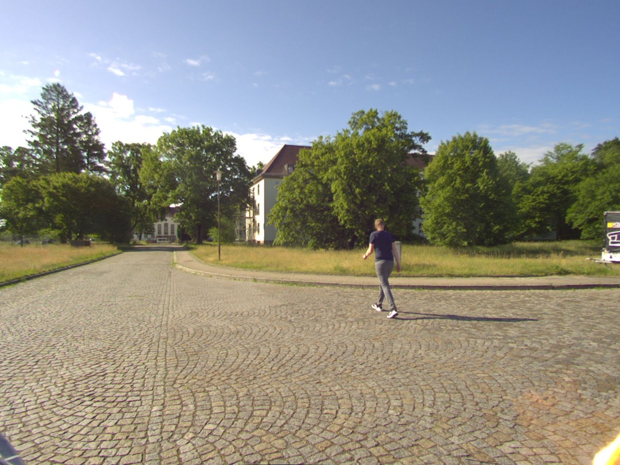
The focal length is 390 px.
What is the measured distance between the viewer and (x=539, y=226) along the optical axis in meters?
58.3

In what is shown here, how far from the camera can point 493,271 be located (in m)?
13.7

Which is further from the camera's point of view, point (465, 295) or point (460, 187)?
point (460, 187)

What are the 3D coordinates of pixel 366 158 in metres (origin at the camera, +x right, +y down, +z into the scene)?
(4.77, -6.10, 33.26)

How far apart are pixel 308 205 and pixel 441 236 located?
1765cm

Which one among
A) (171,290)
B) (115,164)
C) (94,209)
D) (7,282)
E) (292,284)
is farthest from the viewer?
(115,164)

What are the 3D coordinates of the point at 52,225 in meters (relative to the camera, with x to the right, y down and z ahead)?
(-36.44, -0.92, 52.57)

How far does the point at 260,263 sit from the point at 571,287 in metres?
11.5

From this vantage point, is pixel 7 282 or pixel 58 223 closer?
pixel 7 282

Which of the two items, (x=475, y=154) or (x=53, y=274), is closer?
(x=53, y=274)

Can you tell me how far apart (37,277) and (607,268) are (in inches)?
875

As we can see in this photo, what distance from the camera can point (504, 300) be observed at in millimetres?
8949

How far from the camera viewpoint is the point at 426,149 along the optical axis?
3719 centimetres

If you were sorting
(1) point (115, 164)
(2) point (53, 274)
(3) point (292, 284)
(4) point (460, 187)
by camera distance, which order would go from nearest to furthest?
1. (3) point (292, 284)
2. (2) point (53, 274)
3. (4) point (460, 187)
4. (1) point (115, 164)

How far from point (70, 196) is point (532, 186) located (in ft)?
220

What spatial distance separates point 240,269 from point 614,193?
42.3 metres

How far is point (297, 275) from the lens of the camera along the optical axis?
14556mm

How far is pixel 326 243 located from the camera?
34627mm

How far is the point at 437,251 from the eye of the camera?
19.1 m

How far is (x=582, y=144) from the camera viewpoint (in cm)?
7194

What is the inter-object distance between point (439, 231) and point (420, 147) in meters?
10.0

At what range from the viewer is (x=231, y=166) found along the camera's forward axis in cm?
5519

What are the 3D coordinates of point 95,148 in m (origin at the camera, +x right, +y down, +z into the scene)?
(-39.81, -15.16, 69.24)
